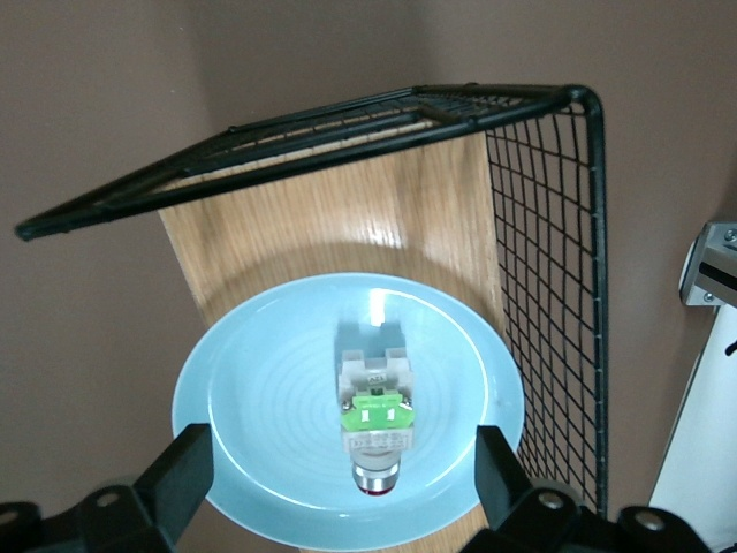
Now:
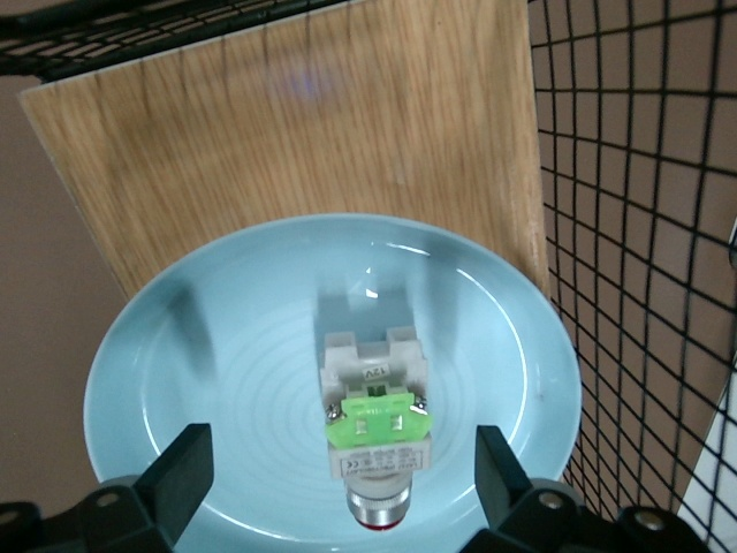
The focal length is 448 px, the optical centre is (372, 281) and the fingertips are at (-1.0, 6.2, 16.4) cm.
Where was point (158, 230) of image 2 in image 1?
[231, 276]
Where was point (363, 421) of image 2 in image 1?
[366, 412]
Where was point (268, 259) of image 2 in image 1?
[306, 299]
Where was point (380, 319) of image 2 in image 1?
[381, 342]
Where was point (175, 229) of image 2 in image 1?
[243, 276]
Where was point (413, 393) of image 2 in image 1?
[402, 394]
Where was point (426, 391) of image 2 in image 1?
[412, 393]
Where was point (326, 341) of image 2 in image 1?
[343, 356]
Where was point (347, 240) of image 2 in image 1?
[361, 287]
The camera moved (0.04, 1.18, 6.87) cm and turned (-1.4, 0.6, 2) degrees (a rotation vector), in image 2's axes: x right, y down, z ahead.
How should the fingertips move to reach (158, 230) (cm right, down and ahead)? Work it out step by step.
Match in image 1: (231, 276)
Lens distortion: small
With the camera's turn undone = (231, 276) rotated by (1.4, -0.6, -2) degrees = (225, 270)
Parallax in x = 225 - 158 = 67 px
Pixels from centre = 225 - 372 = -147 px
Depth = (focal length * move right - pixels from centre * move ahead) / parallax = (448 * 0.04 - (-147) * 6.87) / 67 = (17.92 - (-1009.89)) / 67 = 1027.81 / 67 = 15.3 cm
Right of the camera = (x - centre x) * depth / focal length = (158 - 372) * 15.3 / 448 = -7.3 cm
Down from the camera = (y - centre y) * depth / focal length = (230 - 281) * 15.3 / 448 = -1.7 cm
From the fingertips = (right, down, depth) - fingertips = (-7.3, -1.7, 15.3) - (-1.0, 6.2, 16.4) = (-6.3, -7.9, -1.1) cm
Between the fingers? no
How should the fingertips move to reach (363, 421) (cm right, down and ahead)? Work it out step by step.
Match in image 1: (366, 412)
Lens distortion: small, but the point shifts too little to triangulate reliably
Depth by eye ~ 15.1 cm
Right of the camera = (x - centre x) * depth / focal length = (363 - 372) * 15.1 / 448 = -0.3 cm
Down from the camera = (y - centre y) * depth / focal length = (421 - 281) * 15.1 / 448 = 4.7 cm
From the fingertips = (right, down, depth) - fingertips = (-0.3, 4.7, 15.1) - (-1.0, 6.2, 16.4) = (0.7, -1.5, -1.3) cm
Between the fingers? maybe
